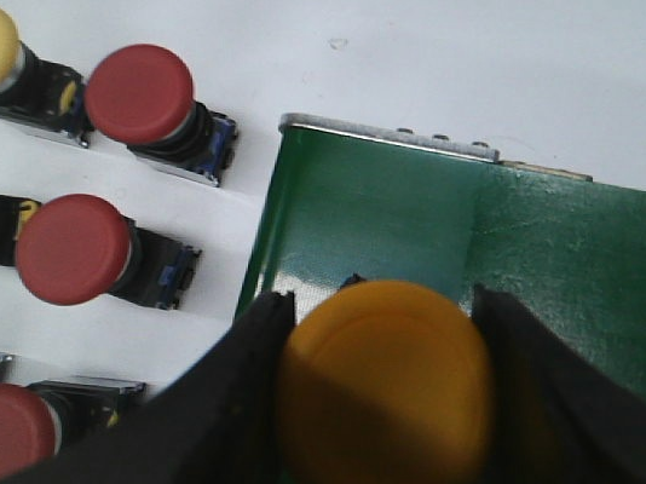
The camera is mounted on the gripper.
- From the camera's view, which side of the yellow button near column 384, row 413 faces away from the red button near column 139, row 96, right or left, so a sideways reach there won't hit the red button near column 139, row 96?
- Right
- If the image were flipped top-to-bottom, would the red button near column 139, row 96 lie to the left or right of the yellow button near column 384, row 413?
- Left
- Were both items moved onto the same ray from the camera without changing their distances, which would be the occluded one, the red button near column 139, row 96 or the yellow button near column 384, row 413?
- The red button
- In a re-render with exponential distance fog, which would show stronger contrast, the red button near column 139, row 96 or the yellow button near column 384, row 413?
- The yellow button
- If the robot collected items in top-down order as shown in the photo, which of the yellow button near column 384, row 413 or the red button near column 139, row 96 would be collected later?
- The yellow button
